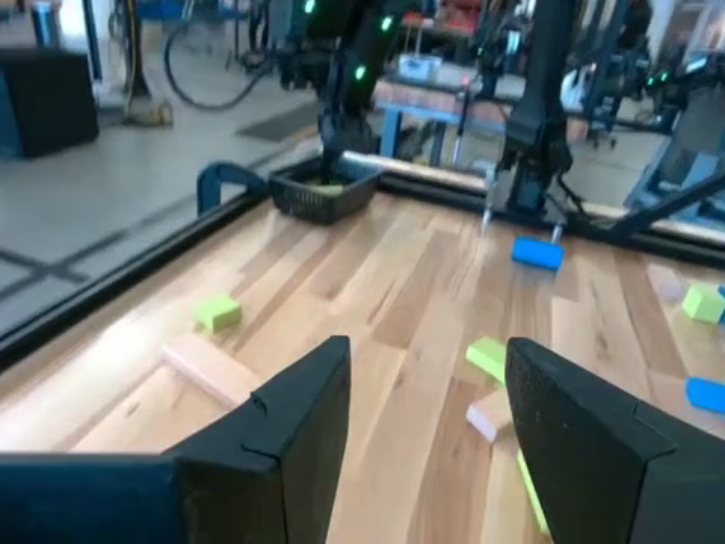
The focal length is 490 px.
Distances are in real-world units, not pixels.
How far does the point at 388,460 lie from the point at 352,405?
0.188 feet

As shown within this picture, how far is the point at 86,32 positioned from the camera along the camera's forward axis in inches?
148.50

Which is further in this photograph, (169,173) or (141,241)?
(169,173)

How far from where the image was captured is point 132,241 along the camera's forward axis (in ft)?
7.567

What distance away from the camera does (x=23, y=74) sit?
9.255 feet

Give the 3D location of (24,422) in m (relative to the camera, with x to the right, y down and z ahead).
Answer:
(-0.231, 0.103, 0.347)

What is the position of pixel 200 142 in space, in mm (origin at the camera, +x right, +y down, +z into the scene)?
(-1150, -920, 3567)

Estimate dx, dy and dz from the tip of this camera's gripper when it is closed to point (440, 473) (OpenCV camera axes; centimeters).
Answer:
(3.8, 12.2, 23.1)

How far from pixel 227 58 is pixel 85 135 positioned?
2195mm

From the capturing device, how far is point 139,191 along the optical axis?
2.801 metres

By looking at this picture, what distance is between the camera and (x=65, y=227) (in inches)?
93.26

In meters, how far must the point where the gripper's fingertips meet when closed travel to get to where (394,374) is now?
0.324

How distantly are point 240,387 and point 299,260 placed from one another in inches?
9.05

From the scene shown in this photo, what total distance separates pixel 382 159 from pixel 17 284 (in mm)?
1707

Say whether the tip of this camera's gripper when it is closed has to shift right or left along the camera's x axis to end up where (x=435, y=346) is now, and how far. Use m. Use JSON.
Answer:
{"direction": "right", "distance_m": 0.053}

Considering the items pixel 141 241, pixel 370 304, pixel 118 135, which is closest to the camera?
pixel 370 304

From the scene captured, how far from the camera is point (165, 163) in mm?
3177

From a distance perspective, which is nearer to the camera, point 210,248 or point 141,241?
point 210,248

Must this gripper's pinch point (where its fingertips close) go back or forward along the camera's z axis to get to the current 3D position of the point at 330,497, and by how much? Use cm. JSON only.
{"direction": "back", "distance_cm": 2.4}

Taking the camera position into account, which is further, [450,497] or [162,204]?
[162,204]

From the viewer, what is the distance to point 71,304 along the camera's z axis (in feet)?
1.434

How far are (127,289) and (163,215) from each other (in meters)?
2.240

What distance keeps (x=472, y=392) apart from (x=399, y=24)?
0.372 meters

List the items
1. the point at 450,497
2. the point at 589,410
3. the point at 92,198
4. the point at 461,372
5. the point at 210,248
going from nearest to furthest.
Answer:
the point at 589,410
the point at 450,497
the point at 461,372
the point at 210,248
the point at 92,198

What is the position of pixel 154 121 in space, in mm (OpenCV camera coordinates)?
(-1569, -1140, 3815)

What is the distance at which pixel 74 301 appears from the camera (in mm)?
440

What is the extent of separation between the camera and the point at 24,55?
2809mm
